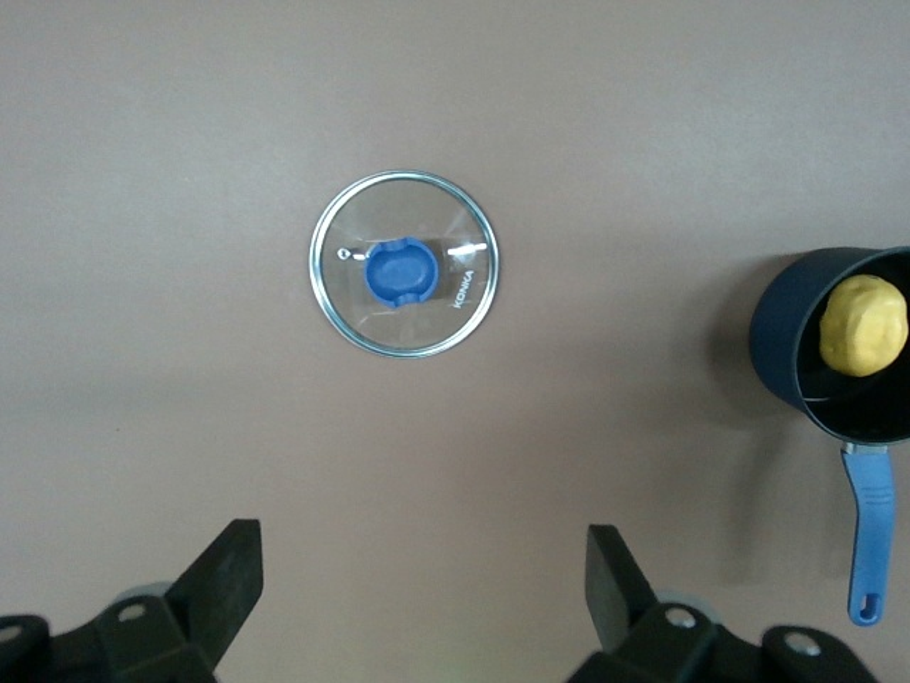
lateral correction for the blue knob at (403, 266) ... left
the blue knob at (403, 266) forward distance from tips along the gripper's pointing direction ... 30.8 centimeters
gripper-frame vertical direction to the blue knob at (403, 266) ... up
